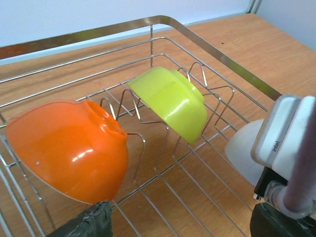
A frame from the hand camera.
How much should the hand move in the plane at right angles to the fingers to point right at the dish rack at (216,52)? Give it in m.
Move the gripper 0.048 metres to the right and 0.038 metres up.
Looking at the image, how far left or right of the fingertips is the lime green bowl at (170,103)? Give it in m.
Maybe 0.013 metres to the left.
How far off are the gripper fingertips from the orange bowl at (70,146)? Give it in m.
The orange bowl at (70,146) is 0.120 metres away.
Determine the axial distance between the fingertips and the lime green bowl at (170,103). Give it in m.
The lime green bowl at (170,103): 0.158 metres.
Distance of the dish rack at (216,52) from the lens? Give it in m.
That's 0.328 metres.
